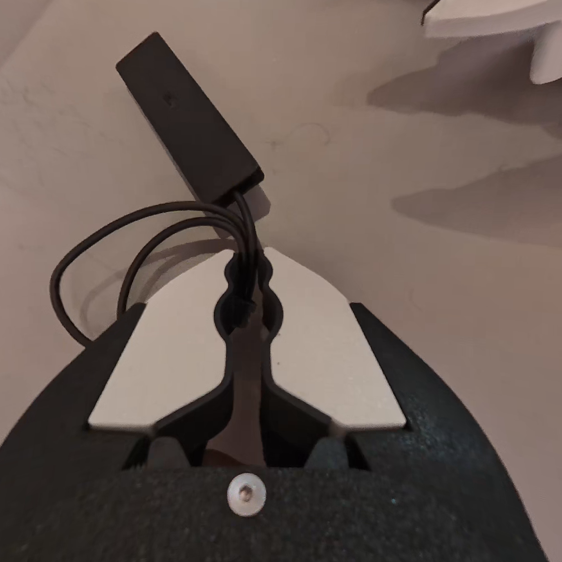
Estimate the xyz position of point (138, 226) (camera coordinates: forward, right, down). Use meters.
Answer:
(0.161, -0.077, -0.029)

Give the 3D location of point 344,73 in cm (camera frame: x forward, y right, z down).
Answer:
(17.7, 3.4, -11.5)

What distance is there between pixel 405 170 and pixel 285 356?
0.438 ft

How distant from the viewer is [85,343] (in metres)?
0.140

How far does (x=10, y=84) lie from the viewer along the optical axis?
0.173 m

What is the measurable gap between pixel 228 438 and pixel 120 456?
0.101 metres

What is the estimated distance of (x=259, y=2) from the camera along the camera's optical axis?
0.183 meters

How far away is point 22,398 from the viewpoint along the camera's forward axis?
14.7 centimetres

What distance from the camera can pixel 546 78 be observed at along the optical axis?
0.411 ft

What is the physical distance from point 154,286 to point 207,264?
0.061 metres

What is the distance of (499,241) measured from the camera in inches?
6.46

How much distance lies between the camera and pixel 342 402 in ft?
0.226

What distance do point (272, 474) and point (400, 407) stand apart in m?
0.032

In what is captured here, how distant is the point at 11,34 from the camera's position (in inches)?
7.00

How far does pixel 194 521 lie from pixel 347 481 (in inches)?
0.96

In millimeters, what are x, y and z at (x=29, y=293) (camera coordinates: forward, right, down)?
(154, -133, 7)

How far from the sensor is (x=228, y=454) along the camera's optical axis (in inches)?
5.74
